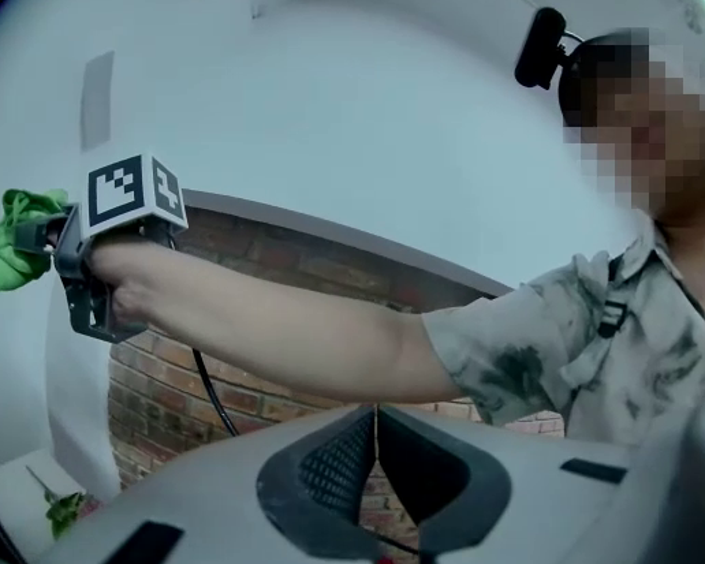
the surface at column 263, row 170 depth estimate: 363 mm
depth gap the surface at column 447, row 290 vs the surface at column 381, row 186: 139 mm
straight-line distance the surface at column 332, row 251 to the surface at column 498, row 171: 517 mm
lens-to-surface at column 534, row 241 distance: 447 mm
